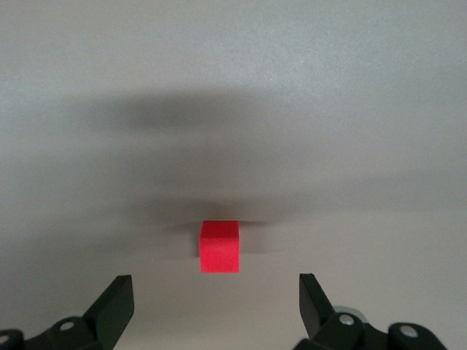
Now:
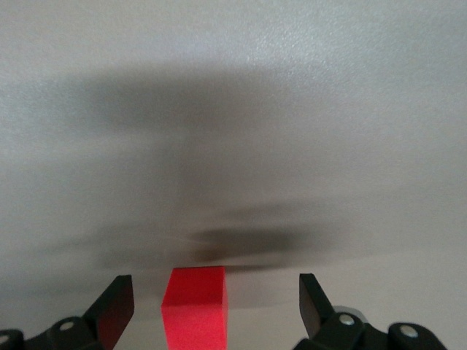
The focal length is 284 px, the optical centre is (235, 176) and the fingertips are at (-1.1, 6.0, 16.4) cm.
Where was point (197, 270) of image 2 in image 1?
[220, 223]
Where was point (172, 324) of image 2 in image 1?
[205, 251]
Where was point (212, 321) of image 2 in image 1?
[231, 251]
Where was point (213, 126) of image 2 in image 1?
[228, 128]
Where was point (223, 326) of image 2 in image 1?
[238, 255]
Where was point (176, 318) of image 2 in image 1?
[208, 247]
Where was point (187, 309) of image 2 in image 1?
[216, 241]
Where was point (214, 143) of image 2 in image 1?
[230, 139]
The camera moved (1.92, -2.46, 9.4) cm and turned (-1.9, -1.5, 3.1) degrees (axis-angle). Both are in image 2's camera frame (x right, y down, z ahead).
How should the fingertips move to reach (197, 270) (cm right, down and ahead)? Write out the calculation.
Match in image 1: (220, 223)
Lens distortion: small
Without the rotation = (220, 223) rotated by (1.9, 1.5, -3.1) degrees = (230, 214)
Parallax in y = 214 - 270 = -56 px
Pixels from centre = 214 - 176 = 38 px
Depth = (focal length · move down - pixels from centre · move ahead) / parallax = (284 · (-2.46) - 38 · 9.4) / (-56) = (-698.64 - 357.2) / (-56) = -1055.84 / (-56) = 18.9 cm
Right of the camera = (x - centre x) · depth / focal length = (197 - 235) · 18.9 / 284 = -2.5 cm
Down from the camera = (y - centre y) · depth / focal length = (270 - 176) · 18.9 / 284 = 6.3 cm
Offset = (right, down, depth) - fingertips = (-2.5, 6.3, 18.9) - (-1.1, 6.0, 16.4) = (-1.4, 0.3, 2.5) cm
If I closed now, would that point be between the fingertips? no
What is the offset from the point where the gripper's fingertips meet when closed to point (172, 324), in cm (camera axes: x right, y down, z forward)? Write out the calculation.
Match in image 1: (205, 251)
Lens distortion: small
Without the rotation = (205, 251) rotated by (1.9, 1.5, -3.1) degrees = (217, 242)
Parallax in y = 242 - 324 = -82 px
Pixels from centre = 242 - 176 = 66 px
Depth = (focal length · move down - pixels from centre · move ahead) / parallax = (284 · (-2.46) - 66 · 9.4) / (-82) = (-698.64 - 620.4) / (-82) = -1319.04 / (-82) = 16.1 cm
Right of the camera = (x - centre x) · depth / focal length = (172 - 235) · 16.1 / 284 = -3.6 cm
Down from the camera = (y - centre y) · depth / focal length = (324 - 176) · 16.1 / 284 = 8.4 cm
Offset = (right, down, depth) - fingertips = (-3.6, 8.4, 16.1) - (-1.1, 6.0, 16.4) = (-2.5, 2.4, -0.3) cm
If I closed now, would that point be between the fingertips? no
